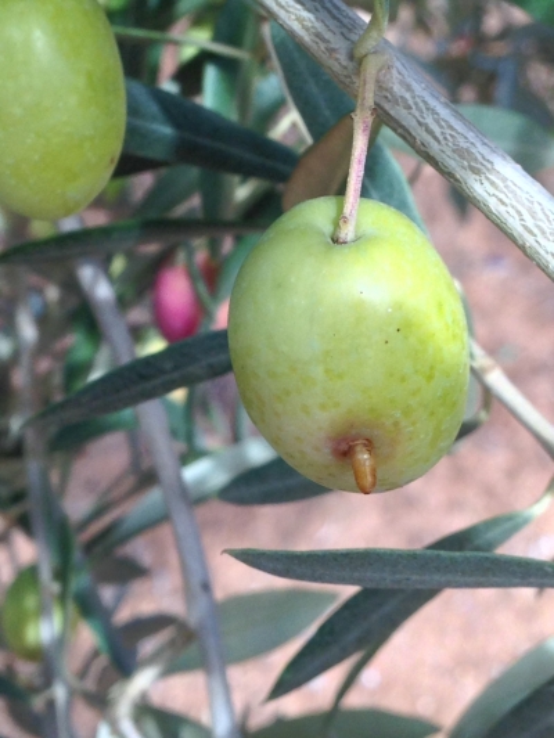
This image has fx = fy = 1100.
In this picture, how far from the camera is the sunlit leaf at <259, 623>, in cm?
18.8cm
Estimate the true distance between the thin stalk at <359, 147> and the olive tree twig at <172, 497>. Measure in cm.
7.5cm
need distance the narrow green leaf at <330, 111> to the sunlit leaf at <259, 623>
Measure in cm.
9.8cm
